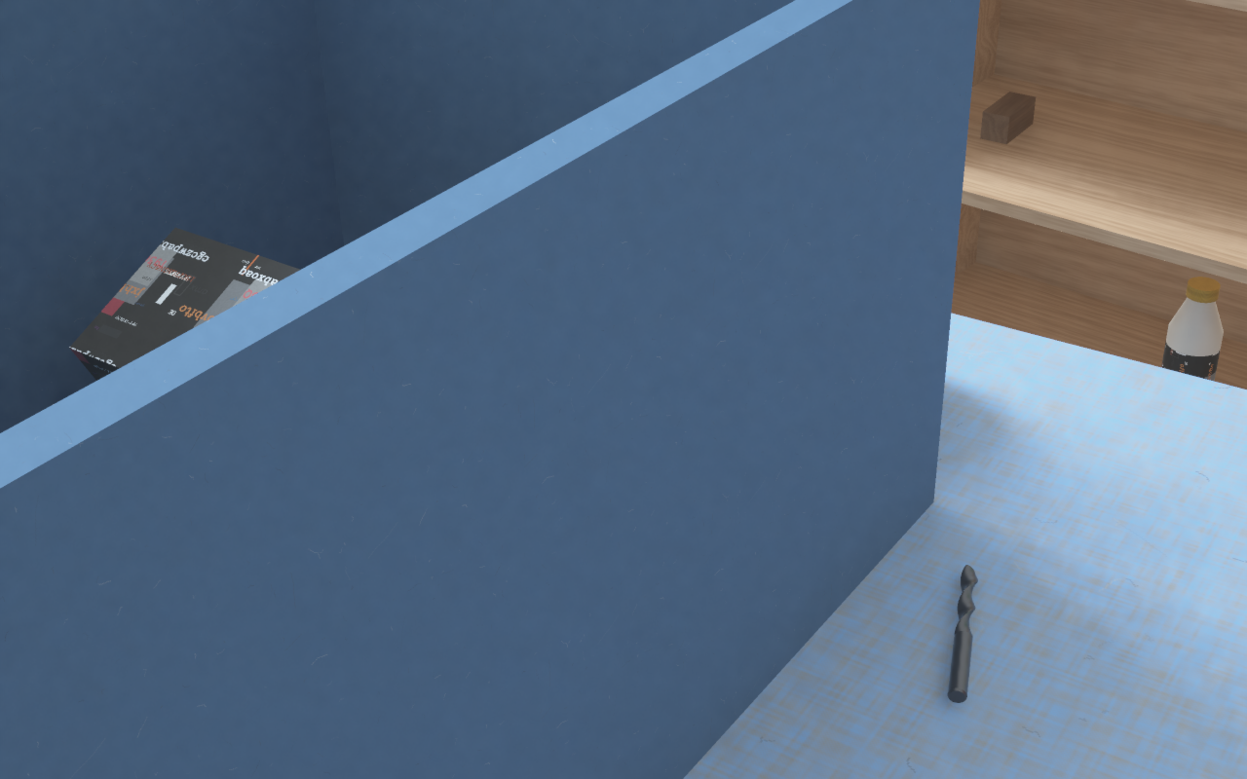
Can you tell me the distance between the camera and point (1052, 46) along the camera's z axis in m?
1.800

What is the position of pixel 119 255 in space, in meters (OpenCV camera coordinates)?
(-0.194, -0.052, 0.631)

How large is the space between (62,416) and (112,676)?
0.048m

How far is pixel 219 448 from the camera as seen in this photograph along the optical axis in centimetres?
29.2

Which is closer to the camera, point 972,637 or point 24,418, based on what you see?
point 972,637

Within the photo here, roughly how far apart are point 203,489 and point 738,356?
0.639 feet

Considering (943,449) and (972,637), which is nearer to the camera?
(972,637)

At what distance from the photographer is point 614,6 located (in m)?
0.591

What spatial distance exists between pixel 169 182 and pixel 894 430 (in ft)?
0.976

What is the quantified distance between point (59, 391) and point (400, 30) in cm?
19.5

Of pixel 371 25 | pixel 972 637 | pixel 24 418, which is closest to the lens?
pixel 972 637

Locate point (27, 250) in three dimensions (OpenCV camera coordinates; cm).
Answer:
(-21.6, -5.0, 59.5)

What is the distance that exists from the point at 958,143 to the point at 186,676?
1.099ft

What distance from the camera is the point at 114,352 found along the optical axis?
21.96 inches

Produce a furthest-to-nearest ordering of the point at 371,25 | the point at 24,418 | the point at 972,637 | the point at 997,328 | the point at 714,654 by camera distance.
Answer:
1. the point at 997,328
2. the point at 371,25
3. the point at 24,418
4. the point at 972,637
5. the point at 714,654

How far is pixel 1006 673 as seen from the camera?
0.540 meters

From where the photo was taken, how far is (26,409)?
0.615 m

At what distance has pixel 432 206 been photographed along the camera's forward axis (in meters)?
0.339

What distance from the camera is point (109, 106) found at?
1.992 feet

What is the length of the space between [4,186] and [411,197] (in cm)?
17.5

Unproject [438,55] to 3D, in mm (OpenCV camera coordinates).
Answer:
(-73, -133, 651)

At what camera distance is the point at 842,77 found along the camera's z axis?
1.497 feet
